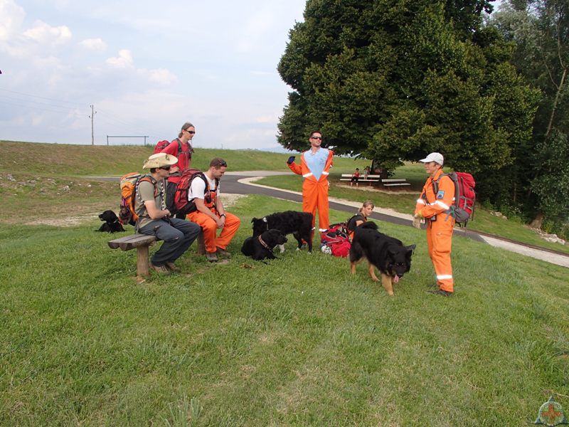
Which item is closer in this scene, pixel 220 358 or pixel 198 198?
pixel 220 358

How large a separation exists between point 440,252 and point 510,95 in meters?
17.4

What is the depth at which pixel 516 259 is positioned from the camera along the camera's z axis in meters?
9.53

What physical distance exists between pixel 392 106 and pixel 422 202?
1461 cm

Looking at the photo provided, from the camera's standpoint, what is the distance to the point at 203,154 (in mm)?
36406

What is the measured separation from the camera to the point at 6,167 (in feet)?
71.3

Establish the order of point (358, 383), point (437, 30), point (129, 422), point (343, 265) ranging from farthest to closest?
point (437, 30)
point (343, 265)
point (358, 383)
point (129, 422)

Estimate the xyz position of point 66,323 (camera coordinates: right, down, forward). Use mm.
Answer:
(-2303, 1161, 3586)

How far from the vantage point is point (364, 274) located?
228 inches

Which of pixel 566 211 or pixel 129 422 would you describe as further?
pixel 566 211

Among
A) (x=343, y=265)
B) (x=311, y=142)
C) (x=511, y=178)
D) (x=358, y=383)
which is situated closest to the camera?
(x=358, y=383)

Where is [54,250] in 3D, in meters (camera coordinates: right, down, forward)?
(-4.03, 0.65, 5.95)

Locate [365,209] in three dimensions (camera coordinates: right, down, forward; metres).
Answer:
(1.63, -0.08, 6.78)

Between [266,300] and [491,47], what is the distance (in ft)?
70.0

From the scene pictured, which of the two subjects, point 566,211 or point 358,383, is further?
point 566,211

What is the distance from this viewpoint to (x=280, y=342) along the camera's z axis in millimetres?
3580

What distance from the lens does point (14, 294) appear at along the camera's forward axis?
4133 millimetres

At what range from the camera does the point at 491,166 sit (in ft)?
59.3

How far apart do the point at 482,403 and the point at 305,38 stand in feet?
71.5

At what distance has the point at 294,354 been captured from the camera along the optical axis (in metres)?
3.39

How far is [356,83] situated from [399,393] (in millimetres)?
17822

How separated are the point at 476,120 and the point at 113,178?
21.4 m

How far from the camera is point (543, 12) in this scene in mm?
21203
